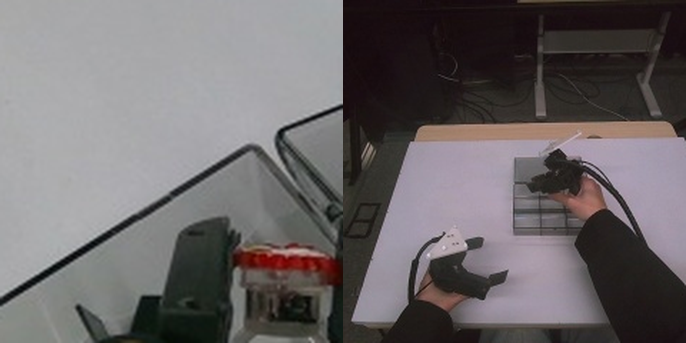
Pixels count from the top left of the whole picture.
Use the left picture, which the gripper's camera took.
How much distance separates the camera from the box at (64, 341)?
0.166 m
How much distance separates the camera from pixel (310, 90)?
0.208 m
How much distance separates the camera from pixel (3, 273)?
0.197 m
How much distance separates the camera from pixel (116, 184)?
0.205 m
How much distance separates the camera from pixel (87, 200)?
0.205 m
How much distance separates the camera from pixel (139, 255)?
0.153 m
